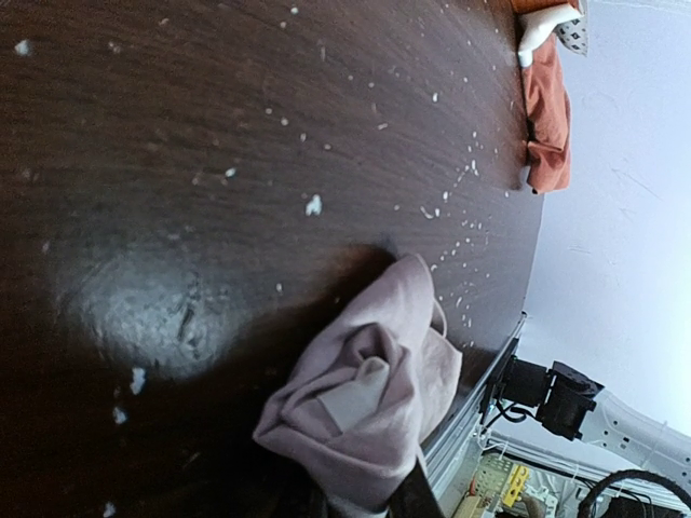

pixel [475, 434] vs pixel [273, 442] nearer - pixel [273, 442]
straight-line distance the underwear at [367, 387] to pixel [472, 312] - 18 centimetres
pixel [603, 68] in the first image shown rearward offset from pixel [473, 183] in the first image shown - 34 centimetres
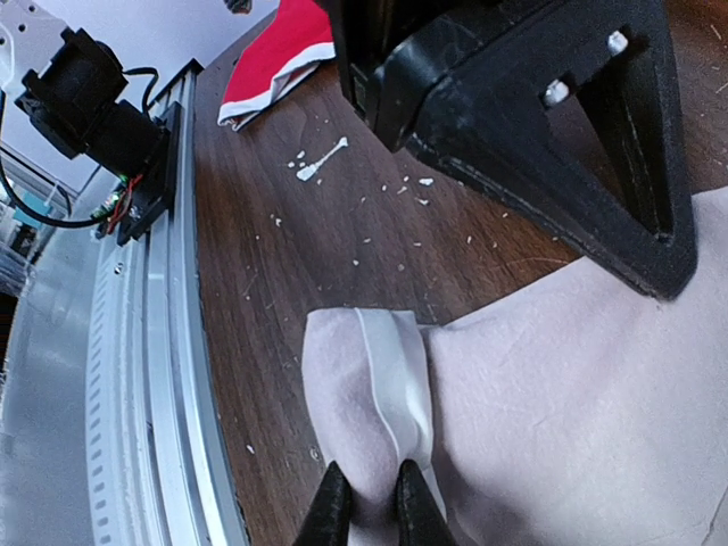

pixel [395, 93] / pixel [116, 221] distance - 32 centimetres
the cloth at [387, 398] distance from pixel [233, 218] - 16 centimetres
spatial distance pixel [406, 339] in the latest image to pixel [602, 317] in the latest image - 5 centimetres
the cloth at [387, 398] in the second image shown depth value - 9 centimetres
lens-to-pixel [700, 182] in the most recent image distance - 9 centimetres
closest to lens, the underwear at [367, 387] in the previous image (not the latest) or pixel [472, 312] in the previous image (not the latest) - the underwear at [367, 387] in the previous image (not the latest)
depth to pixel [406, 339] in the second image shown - 10 centimetres
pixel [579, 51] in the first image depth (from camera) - 38 centimetres
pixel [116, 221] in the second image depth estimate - 29 centimetres
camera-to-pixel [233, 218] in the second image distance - 21 centimetres
